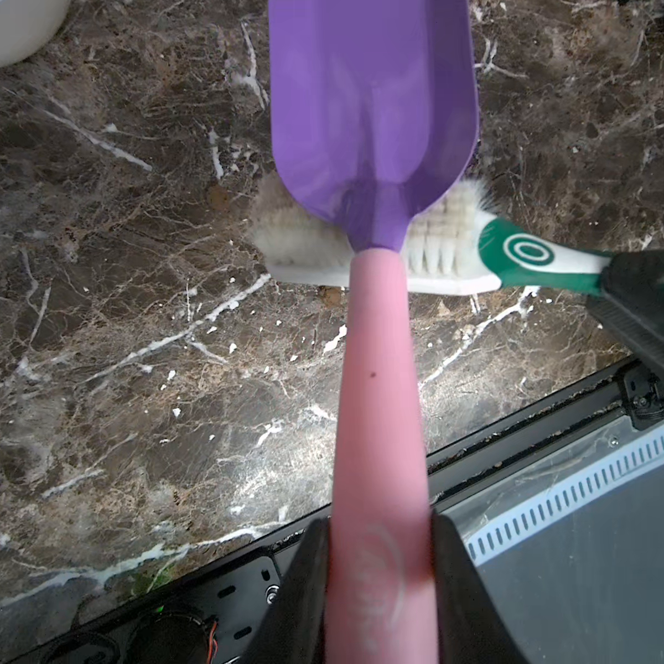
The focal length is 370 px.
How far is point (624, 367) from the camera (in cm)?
43.1
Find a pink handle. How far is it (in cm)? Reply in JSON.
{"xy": [379, 584], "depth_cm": 7.2}
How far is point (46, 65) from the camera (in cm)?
29.5
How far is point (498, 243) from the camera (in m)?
0.134
